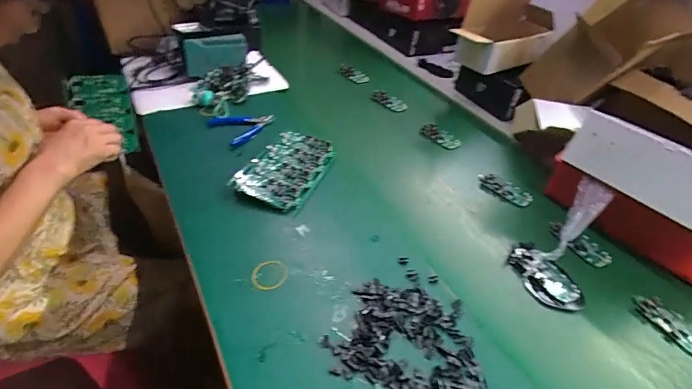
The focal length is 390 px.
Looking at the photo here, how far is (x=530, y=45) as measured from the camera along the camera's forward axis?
898 millimetres

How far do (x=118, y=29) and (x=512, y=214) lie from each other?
1.010 m

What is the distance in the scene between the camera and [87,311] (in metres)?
0.680

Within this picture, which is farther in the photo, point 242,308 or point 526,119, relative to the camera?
point 526,119

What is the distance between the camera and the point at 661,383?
0.463 metres

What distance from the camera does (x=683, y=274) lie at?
584 mm

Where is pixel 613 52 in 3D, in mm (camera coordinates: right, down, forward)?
(558, -298, 816)

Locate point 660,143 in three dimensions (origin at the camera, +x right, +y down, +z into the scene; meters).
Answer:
(0.454, -0.074, 0.564)

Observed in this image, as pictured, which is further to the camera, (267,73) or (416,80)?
(416,80)

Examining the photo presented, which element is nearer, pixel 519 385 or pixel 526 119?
pixel 519 385

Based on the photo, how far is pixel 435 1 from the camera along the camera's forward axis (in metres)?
1.105

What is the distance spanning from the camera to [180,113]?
831 millimetres

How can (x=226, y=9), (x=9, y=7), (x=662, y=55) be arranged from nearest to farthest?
(x=9, y=7) → (x=662, y=55) → (x=226, y=9)

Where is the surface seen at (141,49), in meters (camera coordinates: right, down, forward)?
(-0.523, -0.372, 0.999)

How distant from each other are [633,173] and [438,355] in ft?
1.373

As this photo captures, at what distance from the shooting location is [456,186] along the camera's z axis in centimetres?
73.8

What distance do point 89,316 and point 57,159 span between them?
11.37 inches

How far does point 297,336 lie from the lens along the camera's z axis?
0.465 meters

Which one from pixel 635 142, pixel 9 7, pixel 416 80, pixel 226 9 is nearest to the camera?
pixel 9 7

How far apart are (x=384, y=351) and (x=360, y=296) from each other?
0.078m

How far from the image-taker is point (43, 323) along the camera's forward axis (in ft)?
2.061

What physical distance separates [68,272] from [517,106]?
0.960 meters

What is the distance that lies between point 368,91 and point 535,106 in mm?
421
